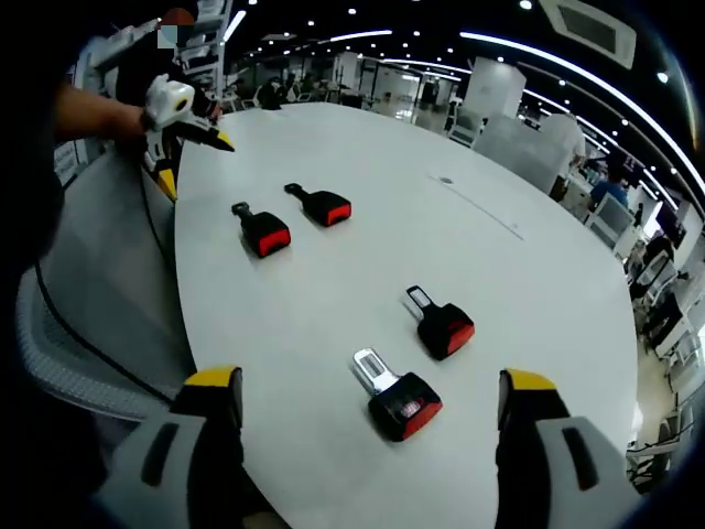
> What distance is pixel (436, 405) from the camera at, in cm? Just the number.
15.9
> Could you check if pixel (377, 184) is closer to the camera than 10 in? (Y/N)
N.
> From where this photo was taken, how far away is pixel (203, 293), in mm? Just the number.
229
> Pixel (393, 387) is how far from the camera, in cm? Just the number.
16.8
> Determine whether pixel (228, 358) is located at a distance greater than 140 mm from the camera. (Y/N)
Y.
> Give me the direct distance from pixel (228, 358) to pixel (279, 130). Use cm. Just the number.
85.7
